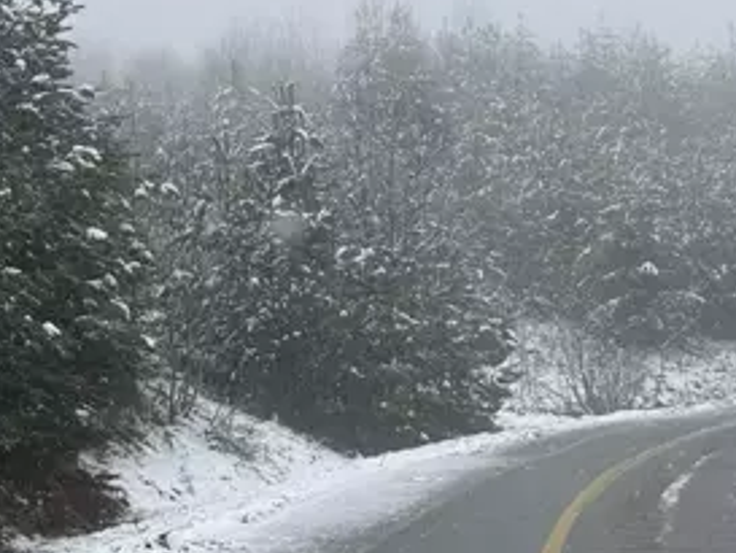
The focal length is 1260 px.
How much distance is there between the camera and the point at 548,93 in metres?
77.5

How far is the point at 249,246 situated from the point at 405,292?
12.9 ft

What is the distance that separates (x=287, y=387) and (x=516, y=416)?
37.8ft

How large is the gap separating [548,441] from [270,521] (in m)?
12.1

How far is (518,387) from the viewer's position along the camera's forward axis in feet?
140

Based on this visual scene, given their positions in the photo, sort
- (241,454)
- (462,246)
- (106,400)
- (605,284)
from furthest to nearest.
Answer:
(605,284) → (462,246) → (241,454) → (106,400)

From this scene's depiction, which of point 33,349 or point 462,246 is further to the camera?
point 462,246

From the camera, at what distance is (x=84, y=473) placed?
15039 millimetres

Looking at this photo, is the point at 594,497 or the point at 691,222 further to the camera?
the point at 691,222

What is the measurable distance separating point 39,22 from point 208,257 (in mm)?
9049

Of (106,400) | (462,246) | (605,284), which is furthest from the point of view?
(605,284)

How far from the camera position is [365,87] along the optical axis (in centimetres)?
4833

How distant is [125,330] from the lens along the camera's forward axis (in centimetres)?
1532

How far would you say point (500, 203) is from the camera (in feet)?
181

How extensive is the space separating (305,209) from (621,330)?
23.7m

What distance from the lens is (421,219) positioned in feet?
116

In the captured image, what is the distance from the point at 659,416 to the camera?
32.0 m

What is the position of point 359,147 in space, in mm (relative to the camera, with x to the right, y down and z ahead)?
(-198, -4080, 40053)

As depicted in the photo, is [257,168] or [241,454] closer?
[241,454]

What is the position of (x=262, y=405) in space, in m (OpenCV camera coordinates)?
(-2.08, 2.64, 26.21)

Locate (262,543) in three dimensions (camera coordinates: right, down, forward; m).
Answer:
(-0.86, 2.26, 10.89)

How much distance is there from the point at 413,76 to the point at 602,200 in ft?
31.0

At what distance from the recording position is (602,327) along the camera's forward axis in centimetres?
4732
